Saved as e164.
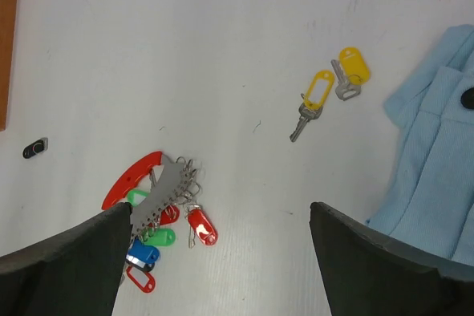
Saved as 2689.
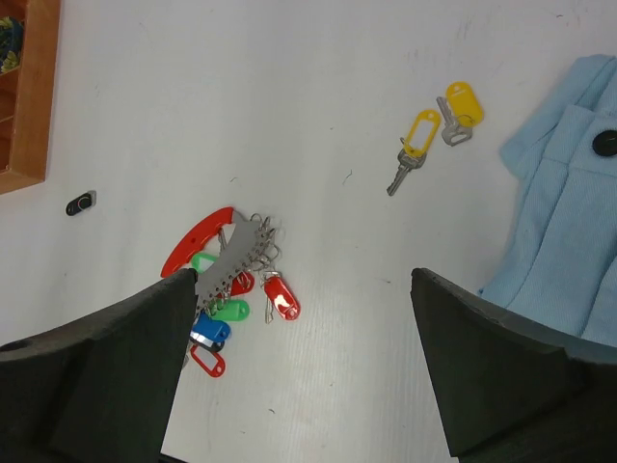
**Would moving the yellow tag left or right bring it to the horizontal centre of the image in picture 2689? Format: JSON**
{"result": "left"}

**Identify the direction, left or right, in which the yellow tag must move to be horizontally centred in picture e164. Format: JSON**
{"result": "left"}

